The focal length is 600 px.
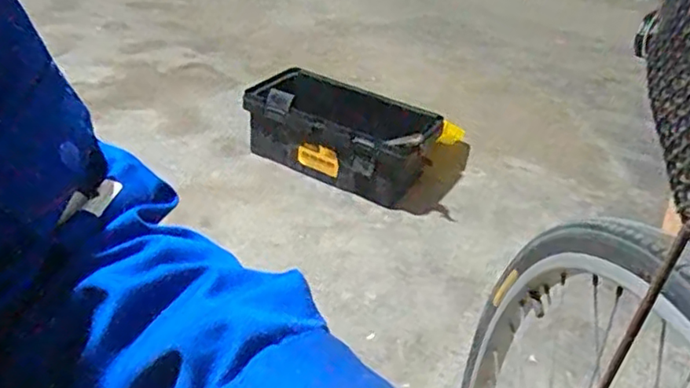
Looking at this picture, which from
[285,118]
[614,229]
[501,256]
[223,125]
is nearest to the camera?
[614,229]

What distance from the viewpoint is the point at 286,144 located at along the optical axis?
1.412 m

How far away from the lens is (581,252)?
42.5 centimetres

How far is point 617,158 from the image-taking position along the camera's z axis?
5.532 feet

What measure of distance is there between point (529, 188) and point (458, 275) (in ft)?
1.368

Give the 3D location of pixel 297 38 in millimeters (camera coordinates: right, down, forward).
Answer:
(-183, -599, 2298)

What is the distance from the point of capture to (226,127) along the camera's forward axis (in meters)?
1.613

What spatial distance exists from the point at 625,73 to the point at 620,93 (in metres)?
0.105

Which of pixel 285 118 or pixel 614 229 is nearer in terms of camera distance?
pixel 614 229

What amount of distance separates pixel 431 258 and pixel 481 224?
0.193 m

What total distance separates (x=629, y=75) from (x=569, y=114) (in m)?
0.404

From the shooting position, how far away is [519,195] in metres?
1.463

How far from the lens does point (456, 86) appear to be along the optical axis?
6.532ft

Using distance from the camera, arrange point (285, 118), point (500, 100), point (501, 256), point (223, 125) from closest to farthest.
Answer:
point (501, 256) < point (285, 118) < point (223, 125) < point (500, 100)

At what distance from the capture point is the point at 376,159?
131.5cm

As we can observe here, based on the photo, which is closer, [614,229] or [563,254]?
[614,229]

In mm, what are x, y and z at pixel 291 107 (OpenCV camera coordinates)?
(-124, -198, 1374)

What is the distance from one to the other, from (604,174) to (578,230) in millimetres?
1253

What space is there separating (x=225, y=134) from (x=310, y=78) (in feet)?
0.946

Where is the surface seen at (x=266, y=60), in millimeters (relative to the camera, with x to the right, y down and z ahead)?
(-294, -501, 2240)

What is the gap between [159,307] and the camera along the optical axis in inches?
10.92

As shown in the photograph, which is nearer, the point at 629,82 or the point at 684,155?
the point at 684,155

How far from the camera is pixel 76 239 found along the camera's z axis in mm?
305
